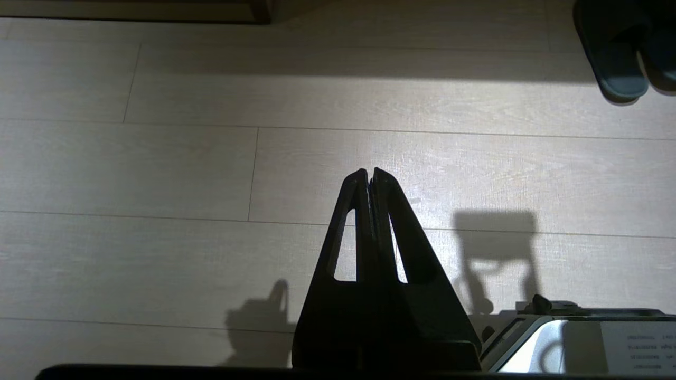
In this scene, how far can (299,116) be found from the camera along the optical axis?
71.2 cm

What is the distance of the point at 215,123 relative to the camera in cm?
71.3

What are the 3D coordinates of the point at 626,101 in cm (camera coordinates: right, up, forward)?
(58.8, 18.7, 69.9)

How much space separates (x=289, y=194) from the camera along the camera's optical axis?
0.674 m

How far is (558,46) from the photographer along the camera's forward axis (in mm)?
734

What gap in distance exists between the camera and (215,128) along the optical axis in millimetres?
711

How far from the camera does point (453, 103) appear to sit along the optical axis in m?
0.709

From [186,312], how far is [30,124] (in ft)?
1.744

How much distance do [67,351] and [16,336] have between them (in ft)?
0.333

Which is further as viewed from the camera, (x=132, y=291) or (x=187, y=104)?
(x=187, y=104)

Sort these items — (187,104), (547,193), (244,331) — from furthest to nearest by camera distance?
1. (187,104)
2. (547,193)
3. (244,331)

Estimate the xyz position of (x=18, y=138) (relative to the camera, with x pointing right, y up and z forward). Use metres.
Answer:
(-0.674, 0.113, 0.718)

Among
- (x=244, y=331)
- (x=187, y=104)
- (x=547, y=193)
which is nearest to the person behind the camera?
(x=244, y=331)

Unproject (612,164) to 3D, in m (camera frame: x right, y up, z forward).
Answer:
(0.537, 0.054, 0.670)

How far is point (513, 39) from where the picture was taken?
73.9cm

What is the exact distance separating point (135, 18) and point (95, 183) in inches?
15.01

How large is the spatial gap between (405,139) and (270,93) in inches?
11.77

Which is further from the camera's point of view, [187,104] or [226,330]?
[187,104]

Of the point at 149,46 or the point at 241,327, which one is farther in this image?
the point at 149,46

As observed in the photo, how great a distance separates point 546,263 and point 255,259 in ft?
1.774

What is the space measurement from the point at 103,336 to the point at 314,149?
0.523 m

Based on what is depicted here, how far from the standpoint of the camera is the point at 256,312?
24.46 inches

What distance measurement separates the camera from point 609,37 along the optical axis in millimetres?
691
